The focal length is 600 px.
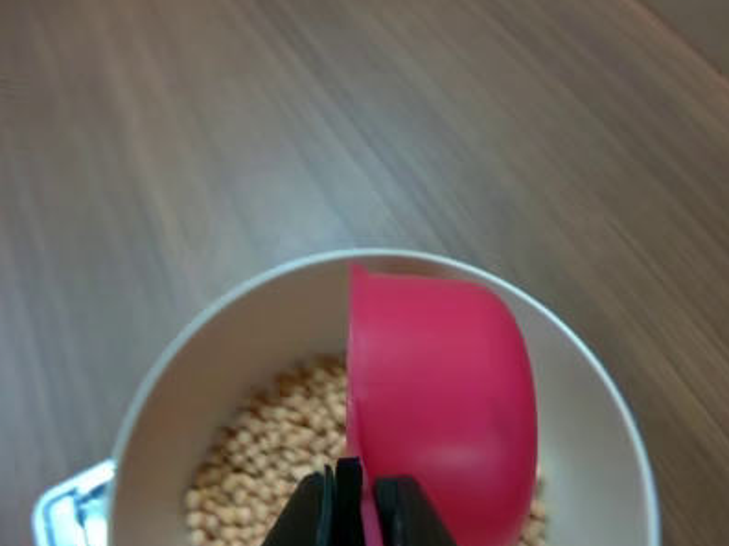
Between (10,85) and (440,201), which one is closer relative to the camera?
(440,201)

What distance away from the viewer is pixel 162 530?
20.3 cm

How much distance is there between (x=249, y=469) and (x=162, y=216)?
0.191 metres

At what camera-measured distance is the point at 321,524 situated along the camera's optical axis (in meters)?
0.075

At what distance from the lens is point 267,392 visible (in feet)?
0.809

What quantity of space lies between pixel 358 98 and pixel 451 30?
0.095 metres

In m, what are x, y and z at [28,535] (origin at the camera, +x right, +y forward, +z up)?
(-0.159, 0.277, -0.125)

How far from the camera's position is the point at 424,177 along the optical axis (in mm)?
371

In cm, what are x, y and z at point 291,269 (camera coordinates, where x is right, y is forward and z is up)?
(-2.7, 22.0, 0.1)

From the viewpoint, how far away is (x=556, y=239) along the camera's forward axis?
34.3 centimetres

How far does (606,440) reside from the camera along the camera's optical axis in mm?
201

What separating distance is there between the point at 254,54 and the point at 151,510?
1.101 ft

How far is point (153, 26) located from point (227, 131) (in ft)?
0.433

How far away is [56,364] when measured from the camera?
0.321m

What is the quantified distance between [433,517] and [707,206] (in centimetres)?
34.1

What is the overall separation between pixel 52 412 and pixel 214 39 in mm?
288

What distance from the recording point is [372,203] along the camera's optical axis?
14.29 inches

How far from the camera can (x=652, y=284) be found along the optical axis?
326 mm

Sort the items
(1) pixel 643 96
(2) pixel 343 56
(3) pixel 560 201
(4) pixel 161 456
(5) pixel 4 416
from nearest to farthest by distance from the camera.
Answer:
(4) pixel 161 456 → (5) pixel 4 416 → (3) pixel 560 201 → (1) pixel 643 96 → (2) pixel 343 56

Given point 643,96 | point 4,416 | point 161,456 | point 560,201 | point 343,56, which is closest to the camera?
point 161,456

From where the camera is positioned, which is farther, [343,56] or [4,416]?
[343,56]

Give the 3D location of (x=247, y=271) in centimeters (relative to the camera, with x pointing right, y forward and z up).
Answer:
(-6.7, 34.3, 0.1)
